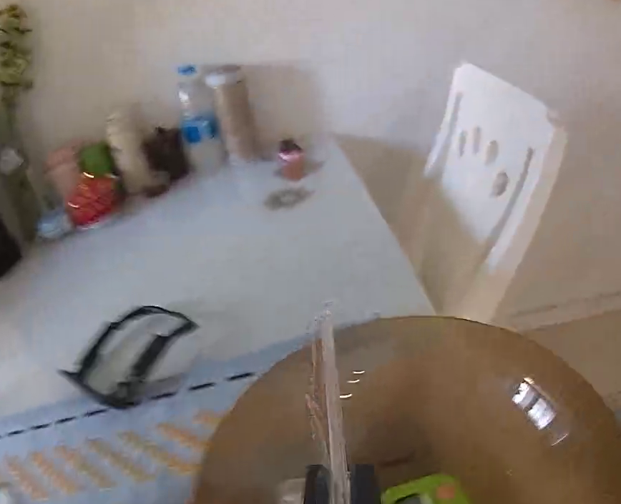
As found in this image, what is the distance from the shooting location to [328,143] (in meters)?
0.880

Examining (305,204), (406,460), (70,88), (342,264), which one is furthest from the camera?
(70,88)

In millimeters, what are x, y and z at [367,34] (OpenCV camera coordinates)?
(106, -452, 821)

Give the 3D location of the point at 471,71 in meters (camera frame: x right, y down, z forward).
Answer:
(0.259, -0.320, 0.673)

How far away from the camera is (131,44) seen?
2.463 ft

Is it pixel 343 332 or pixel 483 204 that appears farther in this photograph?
pixel 483 204

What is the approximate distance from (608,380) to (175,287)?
51.43 inches

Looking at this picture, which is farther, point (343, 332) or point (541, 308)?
point (541, 308)

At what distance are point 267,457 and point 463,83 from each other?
687 mm

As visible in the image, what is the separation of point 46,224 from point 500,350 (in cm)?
81.5

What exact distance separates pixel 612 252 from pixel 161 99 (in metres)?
1.369

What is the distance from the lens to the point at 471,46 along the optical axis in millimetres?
852

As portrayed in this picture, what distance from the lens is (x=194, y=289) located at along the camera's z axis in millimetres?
531

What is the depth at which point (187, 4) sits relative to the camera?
2.407 feet

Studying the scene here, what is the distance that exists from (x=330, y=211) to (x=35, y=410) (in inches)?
18.34

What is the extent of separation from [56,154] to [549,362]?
905 mm

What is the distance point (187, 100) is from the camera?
2.669ft

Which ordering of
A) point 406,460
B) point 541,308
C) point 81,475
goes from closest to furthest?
1. point 406,460
2. point 81,475
3. point 541,308

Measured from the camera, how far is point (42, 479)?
0.328 m

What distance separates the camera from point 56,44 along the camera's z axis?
70.9cm

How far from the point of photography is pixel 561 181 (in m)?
1.061

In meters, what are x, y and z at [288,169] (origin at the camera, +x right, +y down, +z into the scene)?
(-0.039, -0.150, 0.789)

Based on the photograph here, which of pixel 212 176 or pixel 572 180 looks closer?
pixel 212 176
